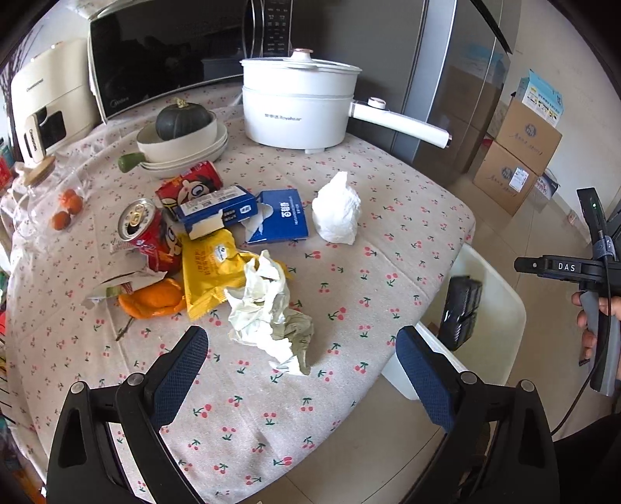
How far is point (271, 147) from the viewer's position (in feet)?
1.39

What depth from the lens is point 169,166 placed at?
1.017 feet

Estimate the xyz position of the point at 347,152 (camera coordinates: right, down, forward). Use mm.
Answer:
(89, -218, 436)

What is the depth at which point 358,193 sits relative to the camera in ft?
1.14

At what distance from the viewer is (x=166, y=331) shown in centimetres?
20.2

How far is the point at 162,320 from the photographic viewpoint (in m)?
0.21

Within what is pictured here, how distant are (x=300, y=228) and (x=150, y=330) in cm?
19.5

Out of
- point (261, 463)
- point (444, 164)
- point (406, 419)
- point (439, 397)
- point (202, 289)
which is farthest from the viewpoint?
point (444, 164)

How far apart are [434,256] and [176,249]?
310 millimetres

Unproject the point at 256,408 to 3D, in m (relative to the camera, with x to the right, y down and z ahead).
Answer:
(-0.039, 0.122, 0.167)

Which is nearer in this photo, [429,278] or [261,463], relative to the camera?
[261,463]

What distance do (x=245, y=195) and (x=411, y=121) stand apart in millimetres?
349

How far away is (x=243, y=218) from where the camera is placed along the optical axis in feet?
0.90

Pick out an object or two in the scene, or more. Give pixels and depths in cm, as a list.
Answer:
- cherry-print table [349, 279]: 24.5 cm
- crumpled paper wad [271, 314]: 16.6 cm
- blue box [279, 223]: 25.9 cm
- white tissue ball [335, 211]: 25.1 cm
- white pot [299, 104]: 33.4 cm
- yellow wrapper [209, 271]: 23.7 cm

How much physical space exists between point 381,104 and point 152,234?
1.434ft

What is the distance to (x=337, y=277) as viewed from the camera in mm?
246

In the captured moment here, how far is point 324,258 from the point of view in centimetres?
26.1

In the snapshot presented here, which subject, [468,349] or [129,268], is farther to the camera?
[468,349]
